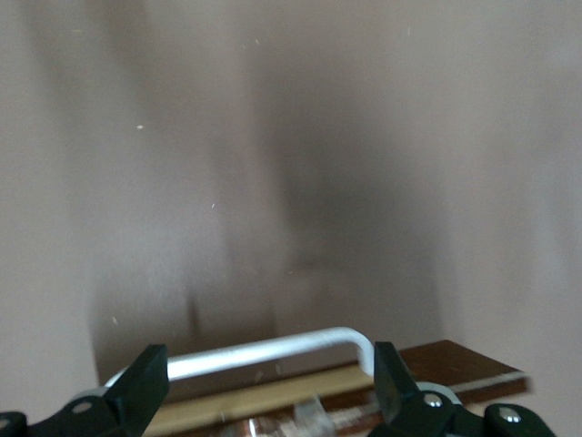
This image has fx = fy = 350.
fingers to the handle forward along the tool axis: 0.106 meters.
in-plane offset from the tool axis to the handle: Left 0.079 meters; down 0.062 meters.
